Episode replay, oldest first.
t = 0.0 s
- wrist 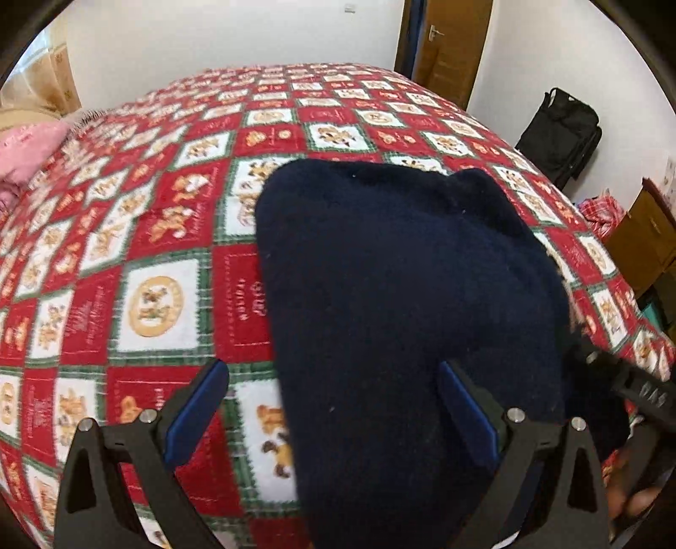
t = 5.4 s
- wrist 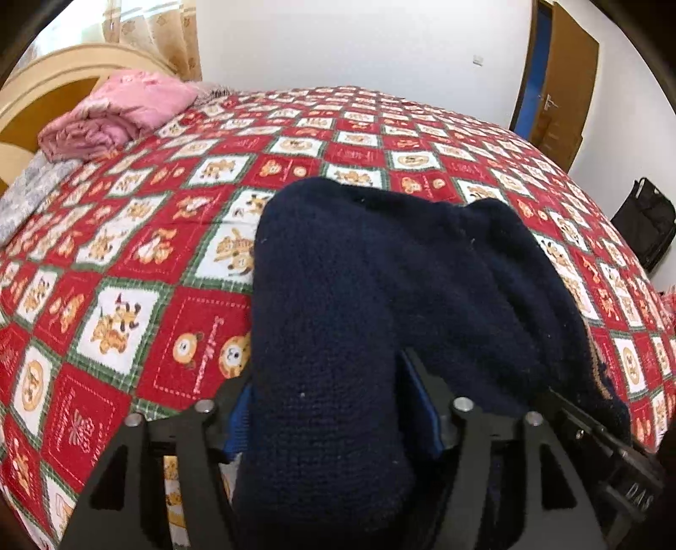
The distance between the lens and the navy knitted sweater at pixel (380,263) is 131 millimeters.
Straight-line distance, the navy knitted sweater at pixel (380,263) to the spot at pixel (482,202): 117 millimeters.
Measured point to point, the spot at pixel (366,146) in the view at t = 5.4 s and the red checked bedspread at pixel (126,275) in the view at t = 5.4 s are 407 millimeters apart.
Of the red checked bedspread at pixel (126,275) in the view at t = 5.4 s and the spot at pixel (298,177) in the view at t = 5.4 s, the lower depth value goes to the red checked bedspread at pixel (126,275) in the view at t = 5.4 s.
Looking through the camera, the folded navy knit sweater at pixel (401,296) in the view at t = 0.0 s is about 119 millimeters away.
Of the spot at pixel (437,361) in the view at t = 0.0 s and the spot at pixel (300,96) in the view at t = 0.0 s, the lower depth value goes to the spot at pixel (437,361) in the view at t = 0.0 s.
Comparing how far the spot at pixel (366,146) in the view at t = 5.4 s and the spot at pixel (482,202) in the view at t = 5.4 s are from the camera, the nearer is the spot at pixel (482,202) in the view at t = 5.4 s.
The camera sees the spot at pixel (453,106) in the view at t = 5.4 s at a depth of 1523 millimeters.
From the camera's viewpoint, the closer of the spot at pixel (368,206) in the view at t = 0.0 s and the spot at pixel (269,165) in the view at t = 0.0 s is the spot at pixel (368,206) in the view at t = 0.0 s.
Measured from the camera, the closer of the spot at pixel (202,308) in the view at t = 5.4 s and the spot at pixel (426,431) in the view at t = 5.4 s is the spot at pixel (426,431) in the view at t = 5.4 s.
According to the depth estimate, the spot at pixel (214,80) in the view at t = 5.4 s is 1303 millimeters from the camera.
